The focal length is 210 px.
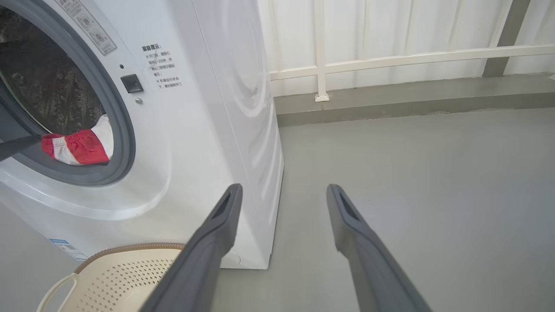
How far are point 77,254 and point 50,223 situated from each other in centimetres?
13.5

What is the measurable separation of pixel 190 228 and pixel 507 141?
103.2 cm

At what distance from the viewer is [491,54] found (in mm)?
859

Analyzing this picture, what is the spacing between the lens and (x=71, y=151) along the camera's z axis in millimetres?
401

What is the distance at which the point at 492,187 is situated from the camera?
57.2 cm

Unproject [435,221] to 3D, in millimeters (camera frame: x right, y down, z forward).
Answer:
(397, 166, 526)

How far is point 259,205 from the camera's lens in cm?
44.1

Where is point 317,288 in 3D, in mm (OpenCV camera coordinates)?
(85, 282, 445)

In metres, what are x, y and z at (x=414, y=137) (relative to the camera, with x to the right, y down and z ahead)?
(0.534, -0.071, 0.818)

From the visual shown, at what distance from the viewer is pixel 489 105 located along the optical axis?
87.1 cm

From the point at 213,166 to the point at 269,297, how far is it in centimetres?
32.8

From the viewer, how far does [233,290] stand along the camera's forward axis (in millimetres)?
470

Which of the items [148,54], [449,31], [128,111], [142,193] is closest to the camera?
[148,54]

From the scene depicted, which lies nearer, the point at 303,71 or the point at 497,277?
the point at 497,277

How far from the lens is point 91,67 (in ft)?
0.819

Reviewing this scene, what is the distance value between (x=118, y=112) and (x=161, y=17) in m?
0.155

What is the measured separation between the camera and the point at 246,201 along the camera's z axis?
0.362 meters

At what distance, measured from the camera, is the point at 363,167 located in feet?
2.407

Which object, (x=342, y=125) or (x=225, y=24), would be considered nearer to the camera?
(x=225, y=24)

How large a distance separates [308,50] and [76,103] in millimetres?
831

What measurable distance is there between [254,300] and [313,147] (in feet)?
1.907

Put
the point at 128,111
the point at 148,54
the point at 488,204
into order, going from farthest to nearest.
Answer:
the point at 488,204
the point at 128,111
the point at 148,54

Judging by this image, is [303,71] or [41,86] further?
[303,71]
